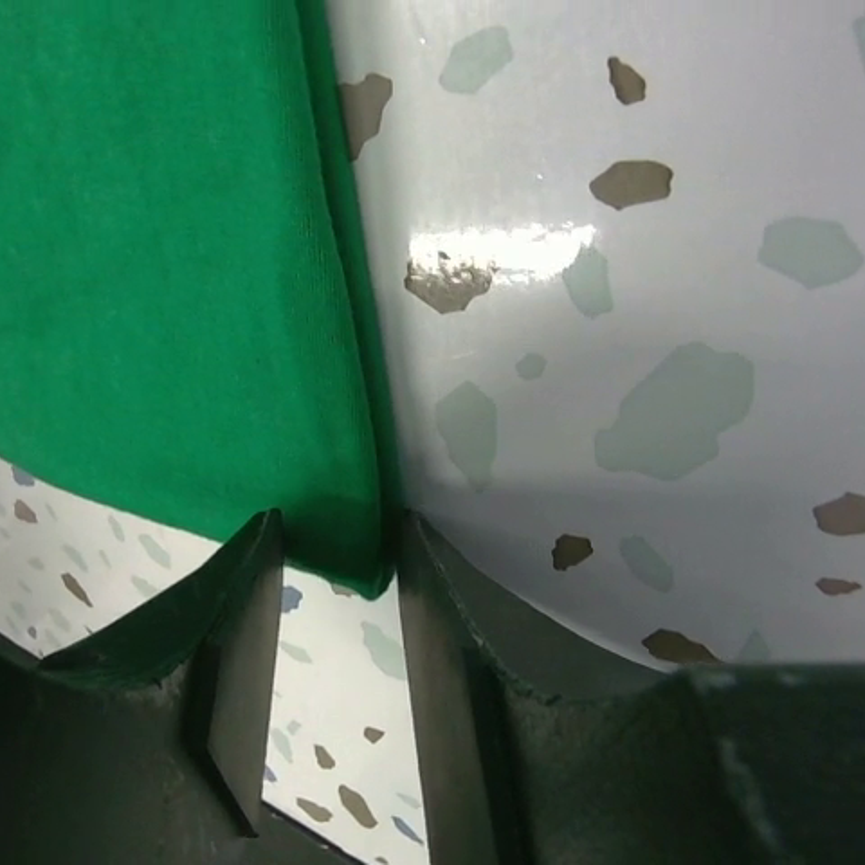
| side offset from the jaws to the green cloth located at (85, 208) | left by 57 mm |
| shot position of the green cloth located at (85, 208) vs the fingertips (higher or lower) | higher |
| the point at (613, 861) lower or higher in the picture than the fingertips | lower |
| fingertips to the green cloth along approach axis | 59 mm |
